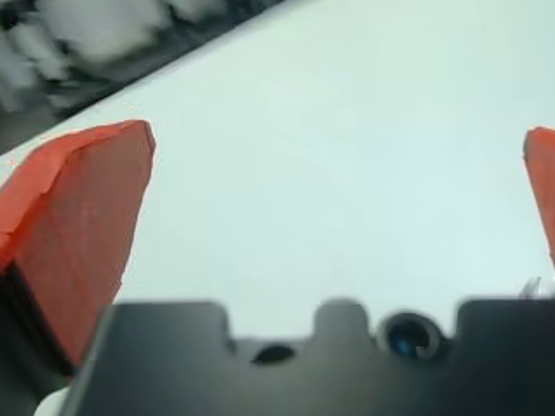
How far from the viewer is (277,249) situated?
0.309 metres

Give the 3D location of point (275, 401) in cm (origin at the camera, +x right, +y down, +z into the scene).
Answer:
(0.0, 1.8, 5.0)

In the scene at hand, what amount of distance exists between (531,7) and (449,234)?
33.9 cm

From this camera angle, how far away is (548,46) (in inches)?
15.59

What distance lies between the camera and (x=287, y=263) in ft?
0.967

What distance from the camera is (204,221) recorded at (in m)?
0.367

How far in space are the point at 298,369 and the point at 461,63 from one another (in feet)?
1.407

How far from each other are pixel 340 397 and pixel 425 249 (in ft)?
0.731

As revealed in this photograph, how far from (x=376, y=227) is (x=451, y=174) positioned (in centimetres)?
5.9

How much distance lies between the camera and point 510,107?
1.121 feet

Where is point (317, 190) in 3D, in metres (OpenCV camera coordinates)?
(0.027, -0.011, 0.345)

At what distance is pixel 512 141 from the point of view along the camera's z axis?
307 millimetres

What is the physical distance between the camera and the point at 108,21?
105.89 inches

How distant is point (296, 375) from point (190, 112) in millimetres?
512

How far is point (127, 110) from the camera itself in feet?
1.946

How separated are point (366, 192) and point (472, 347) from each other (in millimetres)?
273

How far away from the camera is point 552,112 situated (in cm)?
31.8

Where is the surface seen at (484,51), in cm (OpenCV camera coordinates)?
(18.0, -13.7, 43.4)
